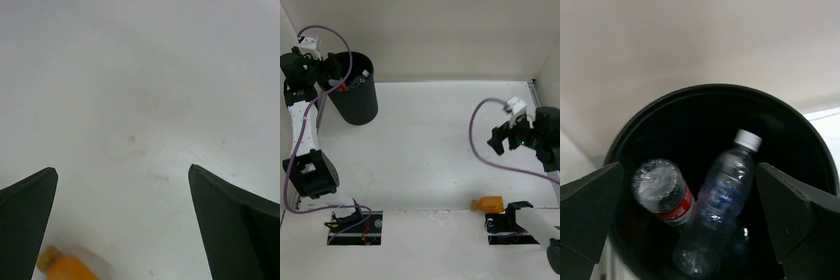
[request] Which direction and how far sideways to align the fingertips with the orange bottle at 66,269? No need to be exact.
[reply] 93 mm left
